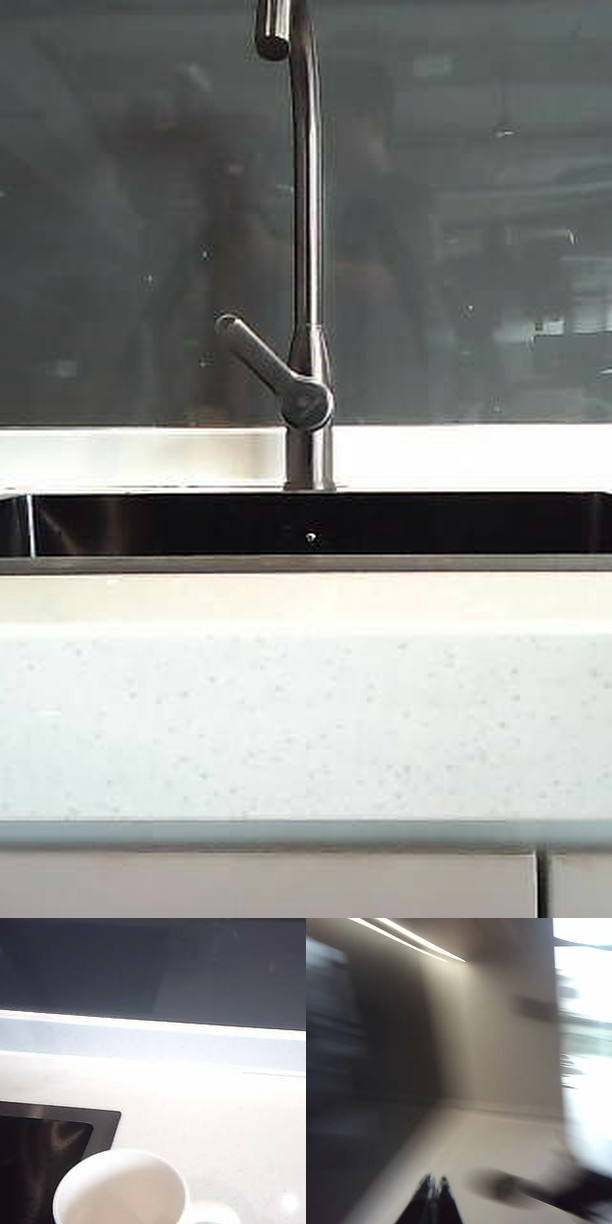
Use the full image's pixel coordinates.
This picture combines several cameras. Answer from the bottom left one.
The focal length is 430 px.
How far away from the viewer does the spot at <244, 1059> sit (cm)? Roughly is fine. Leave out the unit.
55
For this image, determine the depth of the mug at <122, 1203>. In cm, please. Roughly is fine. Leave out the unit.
32
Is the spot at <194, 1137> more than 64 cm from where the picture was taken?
nope
